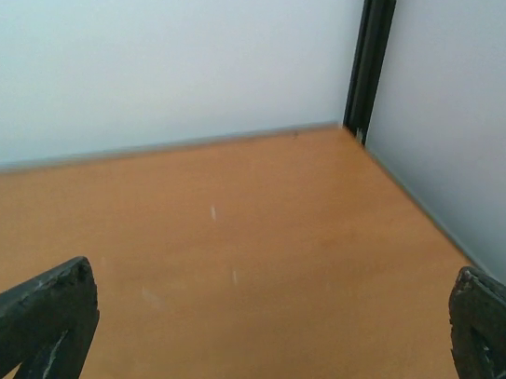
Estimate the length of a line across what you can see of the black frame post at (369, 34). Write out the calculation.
Actual size ≈ 3.7 cm
Edge pixels: (358, 32), (387, 38)
Apparent size = sqrt((387 - 358)^2 + (38 - 32)^2) = 30 px
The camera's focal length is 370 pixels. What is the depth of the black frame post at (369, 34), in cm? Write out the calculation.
Distance from the camera = focal length * actual size / apparent size = 370 * 3.7 / 30 = 45.6 cm
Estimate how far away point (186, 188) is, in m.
0.394
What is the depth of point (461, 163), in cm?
38.3
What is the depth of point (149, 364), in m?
0.242
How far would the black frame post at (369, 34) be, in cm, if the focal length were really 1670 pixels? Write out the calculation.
Distance from the camera = focal length * actual size / apparent size = 1670 * 3.7 / 30 = 206.0 cm
